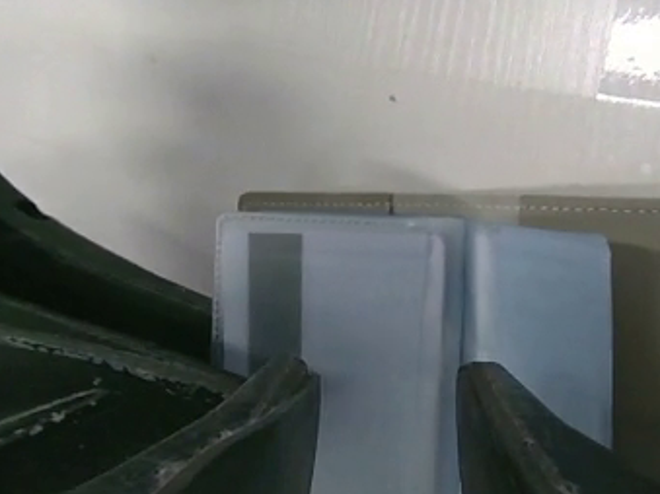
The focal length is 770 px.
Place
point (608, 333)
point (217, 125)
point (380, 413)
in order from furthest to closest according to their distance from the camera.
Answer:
point (217, 125), point (380, 413), point (608, 333)

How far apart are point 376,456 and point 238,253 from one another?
0.187 feet

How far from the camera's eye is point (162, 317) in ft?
0.642

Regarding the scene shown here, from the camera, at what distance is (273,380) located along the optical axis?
0.125 m

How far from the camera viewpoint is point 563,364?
159 millimetres

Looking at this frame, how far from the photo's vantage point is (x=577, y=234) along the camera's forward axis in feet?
0.531

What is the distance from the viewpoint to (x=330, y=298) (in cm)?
17.2

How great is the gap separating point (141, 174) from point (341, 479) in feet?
0.510

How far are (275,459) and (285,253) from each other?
2.86 inches

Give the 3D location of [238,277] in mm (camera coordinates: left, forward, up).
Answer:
(20, 174, -7)

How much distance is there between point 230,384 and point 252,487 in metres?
0.081

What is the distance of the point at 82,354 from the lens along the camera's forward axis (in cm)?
16.7

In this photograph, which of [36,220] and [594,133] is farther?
[36,220]

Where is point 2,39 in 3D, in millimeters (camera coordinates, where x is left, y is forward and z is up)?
(142, 350, 90)

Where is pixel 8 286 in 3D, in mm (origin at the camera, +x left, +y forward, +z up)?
(80, 197, -10)

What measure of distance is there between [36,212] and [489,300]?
0.120m

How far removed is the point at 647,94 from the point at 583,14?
2.5cm

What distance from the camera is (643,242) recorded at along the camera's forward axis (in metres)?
0.163

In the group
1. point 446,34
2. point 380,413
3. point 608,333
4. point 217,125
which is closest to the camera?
point 608,333

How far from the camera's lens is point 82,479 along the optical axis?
0.568ft

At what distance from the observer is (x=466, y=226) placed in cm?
17.9

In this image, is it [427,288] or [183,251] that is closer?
[427,288]

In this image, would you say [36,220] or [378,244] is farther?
[36,220]
